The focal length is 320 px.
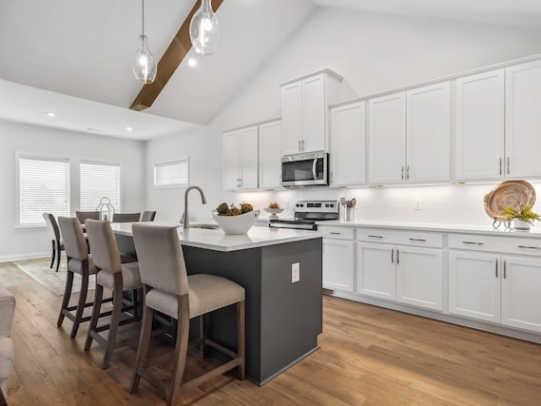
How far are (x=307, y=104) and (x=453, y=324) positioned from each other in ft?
9.96

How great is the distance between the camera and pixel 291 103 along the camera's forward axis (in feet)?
14.5

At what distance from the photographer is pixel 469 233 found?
9.31 feet

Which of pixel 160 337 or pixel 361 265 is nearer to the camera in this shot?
pixel 160 337

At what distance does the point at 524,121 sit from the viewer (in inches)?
109

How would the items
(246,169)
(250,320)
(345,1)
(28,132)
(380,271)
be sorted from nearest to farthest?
(250,320)
(380,271)
(345,1)
(246,169)
(28,132)

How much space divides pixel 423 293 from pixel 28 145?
7.43m

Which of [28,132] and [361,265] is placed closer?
[361,265]

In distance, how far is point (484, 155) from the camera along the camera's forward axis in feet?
9.74

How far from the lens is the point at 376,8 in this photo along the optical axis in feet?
12.9

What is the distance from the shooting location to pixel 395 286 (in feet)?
10.8

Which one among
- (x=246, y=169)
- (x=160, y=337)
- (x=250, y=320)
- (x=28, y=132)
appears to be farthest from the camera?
(x=28, y=132)

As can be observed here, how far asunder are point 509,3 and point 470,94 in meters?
0.78

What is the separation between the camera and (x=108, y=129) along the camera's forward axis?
22.6 feet

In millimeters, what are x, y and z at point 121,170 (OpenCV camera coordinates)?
(-3673, -796, 7912)

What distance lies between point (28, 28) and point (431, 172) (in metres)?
4.85

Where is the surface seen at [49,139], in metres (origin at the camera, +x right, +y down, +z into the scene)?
(-4.58, -1.32, 6.70)

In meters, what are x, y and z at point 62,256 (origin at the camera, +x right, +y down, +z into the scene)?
(-4.20, 1.08, 6.50)

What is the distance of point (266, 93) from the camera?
5.46 m

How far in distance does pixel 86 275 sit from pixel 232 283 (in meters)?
1.44

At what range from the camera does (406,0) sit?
3.47 metres

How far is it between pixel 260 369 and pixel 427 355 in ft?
4.28

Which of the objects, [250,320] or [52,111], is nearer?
[250,320]
